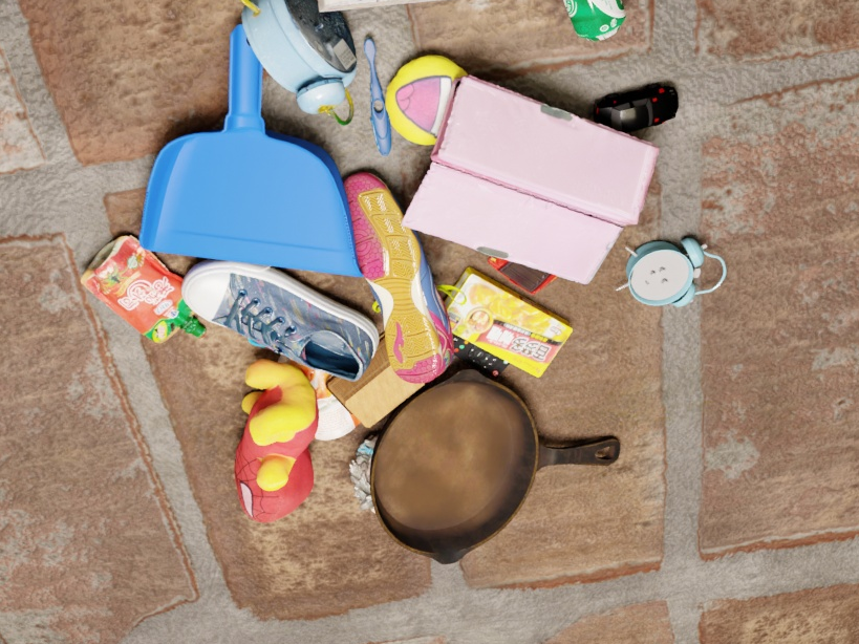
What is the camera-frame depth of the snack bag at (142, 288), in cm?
110.0
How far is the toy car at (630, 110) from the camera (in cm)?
102.1
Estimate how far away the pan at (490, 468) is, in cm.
120.5
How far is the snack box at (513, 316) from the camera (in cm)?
114.4
